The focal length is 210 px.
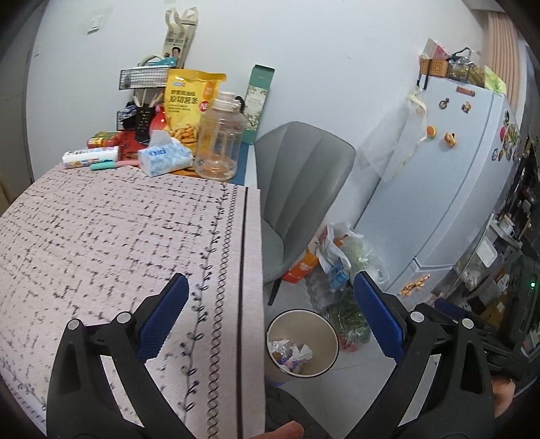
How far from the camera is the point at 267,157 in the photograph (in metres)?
0.884

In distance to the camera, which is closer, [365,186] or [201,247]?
[201,247]

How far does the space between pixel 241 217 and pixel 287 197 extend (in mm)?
464

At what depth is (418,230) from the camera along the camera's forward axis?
2.511ft

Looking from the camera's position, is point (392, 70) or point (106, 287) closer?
point (106, 287)

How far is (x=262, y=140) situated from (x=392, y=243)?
81.4cm

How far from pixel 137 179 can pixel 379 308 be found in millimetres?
546

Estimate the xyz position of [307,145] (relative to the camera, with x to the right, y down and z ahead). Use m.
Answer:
(0.155, -0.288, 0.804)

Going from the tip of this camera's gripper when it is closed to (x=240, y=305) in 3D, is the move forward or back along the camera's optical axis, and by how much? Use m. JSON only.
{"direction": "forward", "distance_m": 0.142}

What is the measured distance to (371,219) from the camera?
111.0 cm

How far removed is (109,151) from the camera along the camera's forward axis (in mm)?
438

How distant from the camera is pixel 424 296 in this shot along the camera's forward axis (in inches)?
38.89

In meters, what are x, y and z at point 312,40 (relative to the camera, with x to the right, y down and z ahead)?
(0.190, -0.784, 0.662)

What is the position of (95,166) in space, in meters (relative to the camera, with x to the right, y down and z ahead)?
(-0.487, -0.138, 0.417)

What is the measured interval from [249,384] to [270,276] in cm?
53.8

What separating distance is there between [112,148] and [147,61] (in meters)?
0.516

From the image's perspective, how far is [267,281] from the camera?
2.354 feet

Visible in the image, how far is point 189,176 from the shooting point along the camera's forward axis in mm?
513

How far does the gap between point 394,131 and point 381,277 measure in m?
0.746

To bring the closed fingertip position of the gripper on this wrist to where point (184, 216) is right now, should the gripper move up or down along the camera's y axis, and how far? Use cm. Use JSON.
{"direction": "up", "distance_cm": 3.4}

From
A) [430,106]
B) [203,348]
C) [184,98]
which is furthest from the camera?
[430,106]

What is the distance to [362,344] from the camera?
0.886m

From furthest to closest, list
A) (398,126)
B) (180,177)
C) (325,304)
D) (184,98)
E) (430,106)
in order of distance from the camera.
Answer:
(325,304) → (398,126) → (430,106) → (184,98) → (180,177)

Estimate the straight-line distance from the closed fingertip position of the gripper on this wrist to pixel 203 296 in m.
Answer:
0.182

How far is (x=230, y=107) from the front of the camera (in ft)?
1.446

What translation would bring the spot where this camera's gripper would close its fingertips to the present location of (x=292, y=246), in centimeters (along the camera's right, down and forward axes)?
(8.4, 7.6, 63.5)

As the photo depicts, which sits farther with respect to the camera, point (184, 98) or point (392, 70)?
point (392, 70)
